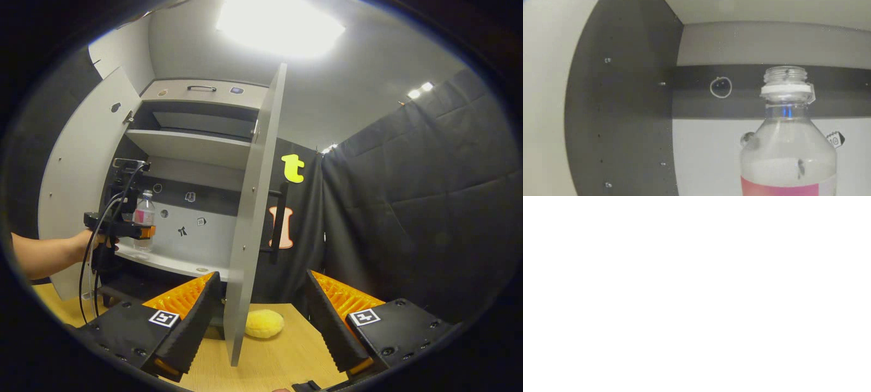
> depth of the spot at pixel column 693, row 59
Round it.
The spot at pixel column 693, row 59 sits about 45 centimetres away.
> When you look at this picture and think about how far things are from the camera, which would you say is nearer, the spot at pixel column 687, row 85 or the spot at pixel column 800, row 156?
The spot at pixel column 800, row 156 sits closer.
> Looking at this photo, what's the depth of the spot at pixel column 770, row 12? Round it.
The spot at pixel column 770, row 12 sits about 37 centimetres away.
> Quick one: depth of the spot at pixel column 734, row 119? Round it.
Roughly 39 centimetres.
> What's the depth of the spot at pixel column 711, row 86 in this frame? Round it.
Roughly 42 centimetres.
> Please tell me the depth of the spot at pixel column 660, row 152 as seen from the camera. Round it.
It's roughly 37 centimetres from the lens.
